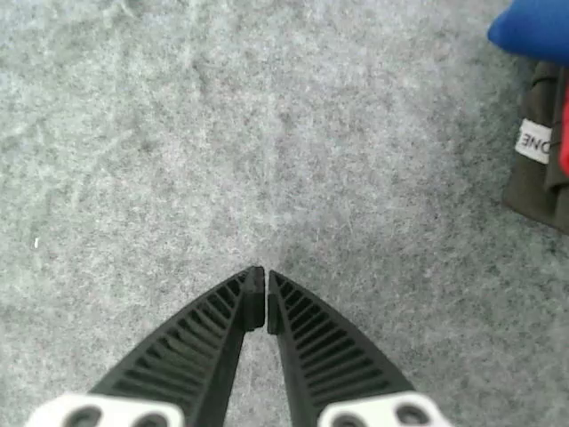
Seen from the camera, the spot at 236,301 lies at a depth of 11.3 cm.
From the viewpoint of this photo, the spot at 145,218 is 14.4 cm away.
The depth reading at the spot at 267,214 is 14.1 cm.
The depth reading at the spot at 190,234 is 14.2 cm.
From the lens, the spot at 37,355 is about 14.2 cm away.
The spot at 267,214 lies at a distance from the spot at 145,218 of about 4.4 cm.
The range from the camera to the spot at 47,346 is 14.2 cm.
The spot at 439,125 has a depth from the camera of 13.9 cm.
